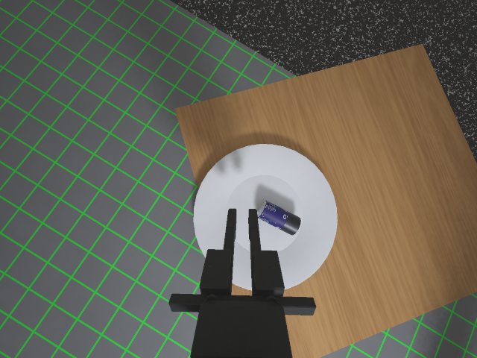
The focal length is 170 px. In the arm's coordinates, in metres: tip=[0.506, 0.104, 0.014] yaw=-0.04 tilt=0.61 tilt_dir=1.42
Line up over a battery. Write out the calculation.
Battery: pixel (279, 218)
Going straight down, the gripper lands at: (239, 210)
Error right in the image ≈ 0.049 m
Error up in the image ≈ -0.007 m
Image right, in the arm's axes = (cos(yaw), sin(yaw)) = (cos(-0.04), sin(-0.04)) = (0.999, -0.040)
Image up, in the arm's axes = (-sin(yaw), cos(yaw)) = (0.040, 0.999)
Move = error right × image right + error up × image up = 0.049 × (0.999, -0.040) + (-0.007) × (0.040, 0.999) = (0.049, -0.009) m
New position = tip + move = (0.506, 0.104) + (0.049, -0.009) = (0.555, 0.095) m
Distance to move = √(0.049² + (-0.009)²) = 0.050 m
Lined up before moving (within 0.02 m)? 0.050 ≥ 0.02, so no
